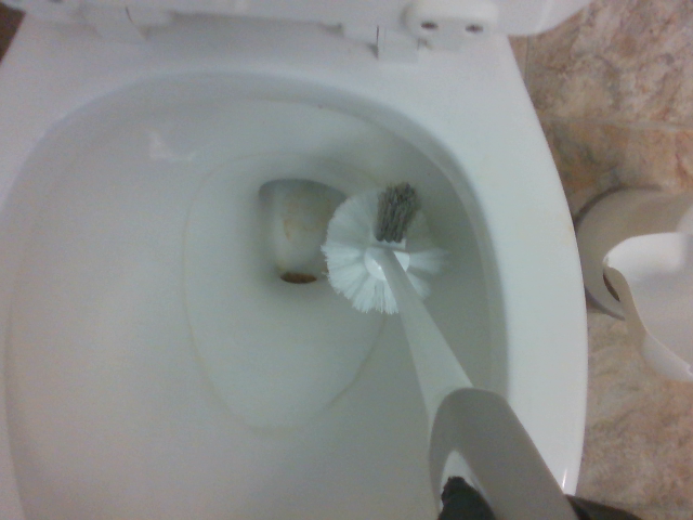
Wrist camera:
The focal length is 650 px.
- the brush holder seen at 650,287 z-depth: 0.632 m
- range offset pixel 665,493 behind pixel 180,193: 0.211 m
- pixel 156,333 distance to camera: 0.479 m
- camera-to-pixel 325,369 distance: 0.510 m
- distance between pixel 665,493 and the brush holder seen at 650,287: 0.231 m
